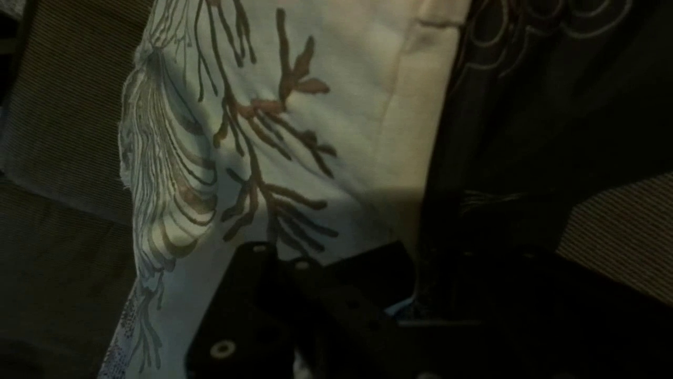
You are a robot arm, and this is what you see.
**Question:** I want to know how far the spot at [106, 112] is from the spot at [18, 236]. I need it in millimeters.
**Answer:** 304 millimeters

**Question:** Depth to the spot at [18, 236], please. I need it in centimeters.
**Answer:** 70.9 centimeters

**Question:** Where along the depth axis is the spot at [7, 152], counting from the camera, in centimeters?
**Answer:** 64.3 centimeters

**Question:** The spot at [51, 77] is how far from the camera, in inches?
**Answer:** 23.9 inches

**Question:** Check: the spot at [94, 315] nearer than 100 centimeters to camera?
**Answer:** yep

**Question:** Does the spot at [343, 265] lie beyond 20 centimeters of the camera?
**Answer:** nope

